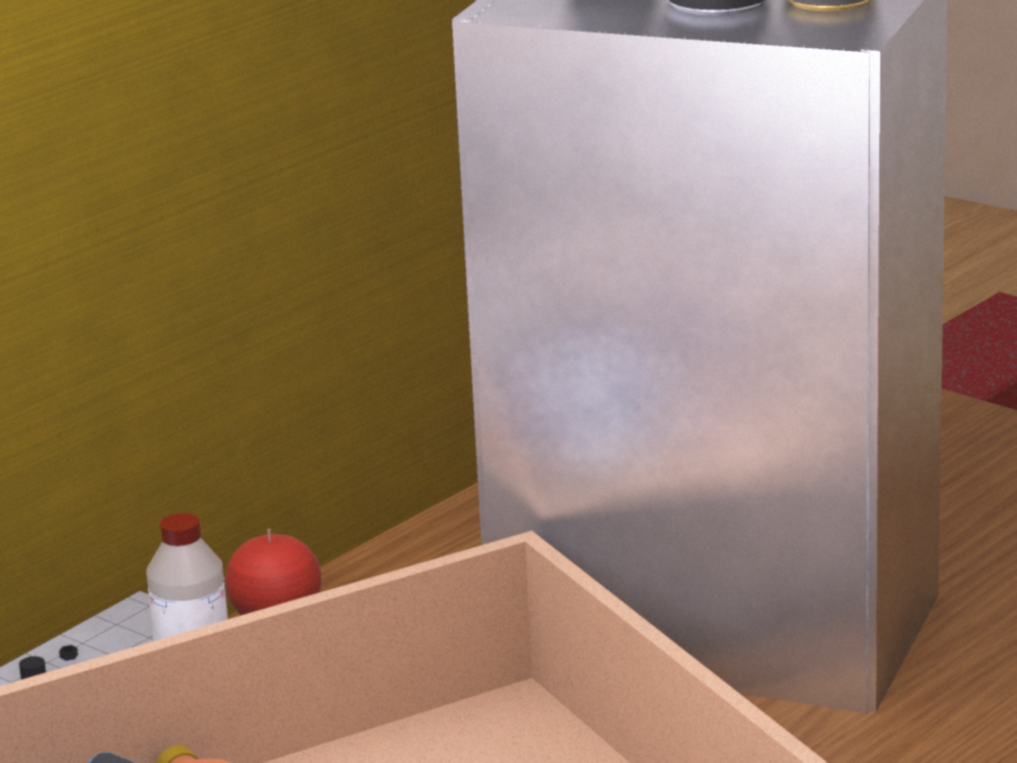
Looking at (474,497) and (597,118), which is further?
(474,497)

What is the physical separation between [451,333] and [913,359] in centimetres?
94.3

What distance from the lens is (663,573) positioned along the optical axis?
2.224m

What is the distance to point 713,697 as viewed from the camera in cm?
201.5

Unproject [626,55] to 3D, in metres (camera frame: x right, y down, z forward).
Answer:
(0.082, -0.226, 2.064)

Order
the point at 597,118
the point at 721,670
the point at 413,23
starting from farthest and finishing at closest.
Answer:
the point at 413,23
the point at 721,670
the point at 597,118

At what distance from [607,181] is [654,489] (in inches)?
9.49

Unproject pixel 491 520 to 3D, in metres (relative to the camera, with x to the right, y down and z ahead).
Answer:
(-0.013, 0.105, 2.262)

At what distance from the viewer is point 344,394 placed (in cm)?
296.3

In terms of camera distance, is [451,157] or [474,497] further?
[451,157]

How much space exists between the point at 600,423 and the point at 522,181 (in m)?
0.192

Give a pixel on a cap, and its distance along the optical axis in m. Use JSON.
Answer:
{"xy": [32, 667], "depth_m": 2.295}

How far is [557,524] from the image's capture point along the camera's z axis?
7.354 feet

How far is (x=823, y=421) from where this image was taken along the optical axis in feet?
6.964

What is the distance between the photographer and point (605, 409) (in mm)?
2186

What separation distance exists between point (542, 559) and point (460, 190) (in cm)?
88.2

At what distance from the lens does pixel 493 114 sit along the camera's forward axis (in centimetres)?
212.2

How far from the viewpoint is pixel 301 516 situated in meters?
2.959
